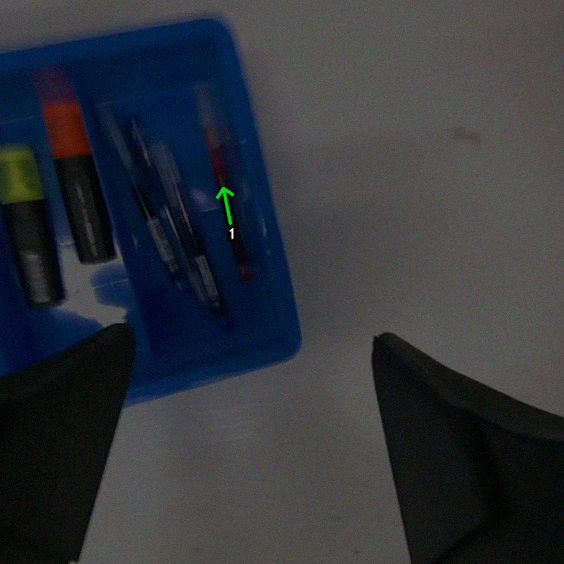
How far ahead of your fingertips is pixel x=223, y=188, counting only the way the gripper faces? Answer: Around 7.3 in.
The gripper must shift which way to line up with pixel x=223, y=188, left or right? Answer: Left.
